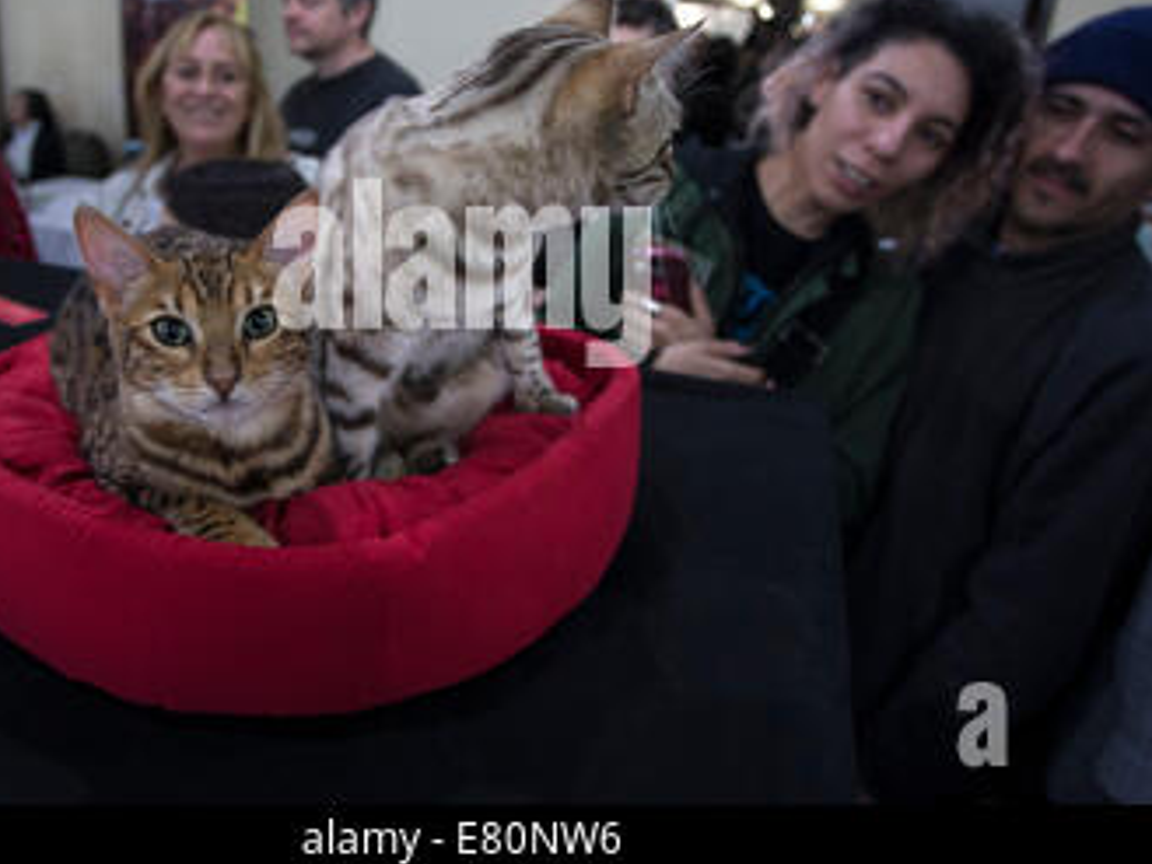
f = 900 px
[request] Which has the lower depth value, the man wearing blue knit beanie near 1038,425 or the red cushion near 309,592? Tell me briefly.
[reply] The nearer one is the red cushion.
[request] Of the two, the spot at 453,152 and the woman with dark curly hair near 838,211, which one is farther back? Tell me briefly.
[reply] It's the woman with dark curly hair near 838,211.
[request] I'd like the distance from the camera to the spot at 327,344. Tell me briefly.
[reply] Roughly 616 millimetres.
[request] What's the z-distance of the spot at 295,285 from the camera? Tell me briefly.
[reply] Approximately 586 millimetres.
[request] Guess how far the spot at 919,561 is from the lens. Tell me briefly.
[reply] The camera is 1021 millimetres from the spot at 919,561.
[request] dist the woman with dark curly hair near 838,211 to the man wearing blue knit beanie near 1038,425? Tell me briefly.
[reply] About 304 millimetres, straight-line.
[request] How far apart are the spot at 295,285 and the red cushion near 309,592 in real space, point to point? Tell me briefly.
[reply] Around 195 millimetres, point to point.
